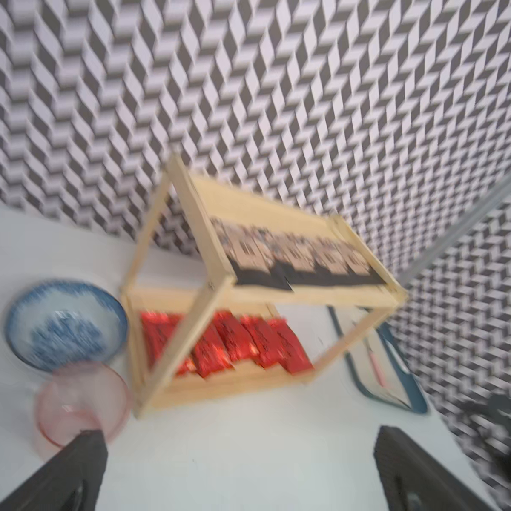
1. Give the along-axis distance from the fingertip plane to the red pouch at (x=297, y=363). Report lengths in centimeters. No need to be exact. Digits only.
31
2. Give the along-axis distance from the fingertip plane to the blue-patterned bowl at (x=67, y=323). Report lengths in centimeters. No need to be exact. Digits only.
23
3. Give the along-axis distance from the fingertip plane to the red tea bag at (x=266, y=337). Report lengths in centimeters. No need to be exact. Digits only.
32
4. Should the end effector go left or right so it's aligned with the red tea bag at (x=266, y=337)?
right
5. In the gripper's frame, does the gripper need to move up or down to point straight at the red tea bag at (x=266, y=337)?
down
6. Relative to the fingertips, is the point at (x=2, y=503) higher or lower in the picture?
lower
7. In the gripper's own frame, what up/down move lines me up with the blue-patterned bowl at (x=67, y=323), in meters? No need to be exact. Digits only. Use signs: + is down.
0.12
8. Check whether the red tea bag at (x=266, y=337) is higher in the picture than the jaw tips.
yes
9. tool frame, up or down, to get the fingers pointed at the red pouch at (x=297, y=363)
down
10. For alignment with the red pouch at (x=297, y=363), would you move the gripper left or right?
right
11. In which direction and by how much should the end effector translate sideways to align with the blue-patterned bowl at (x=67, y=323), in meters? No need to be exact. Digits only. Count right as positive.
-0.20
